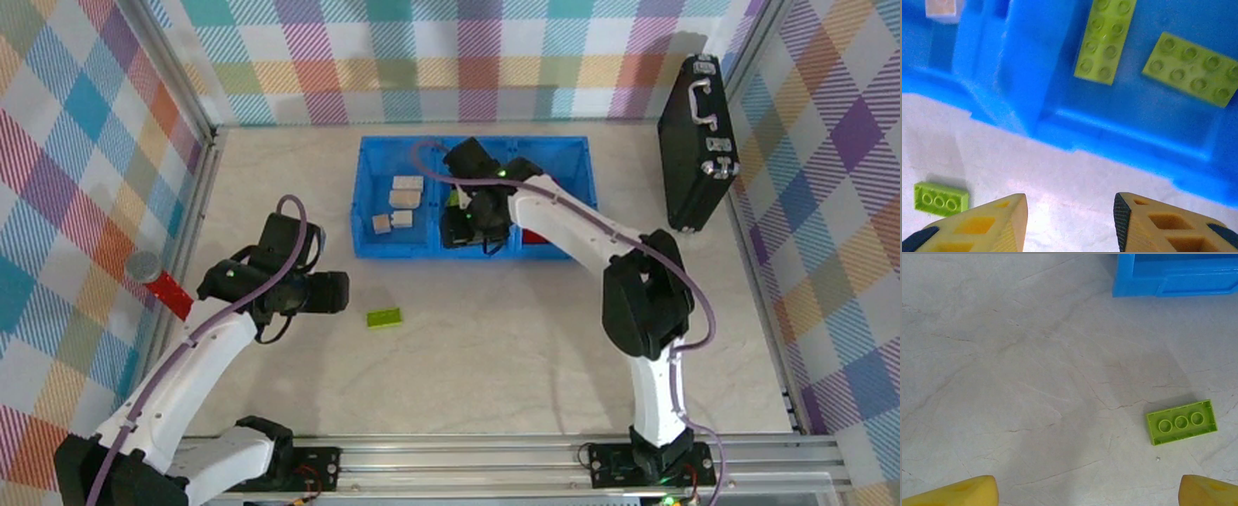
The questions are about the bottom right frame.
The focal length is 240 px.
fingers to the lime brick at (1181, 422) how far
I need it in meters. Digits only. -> 0.17
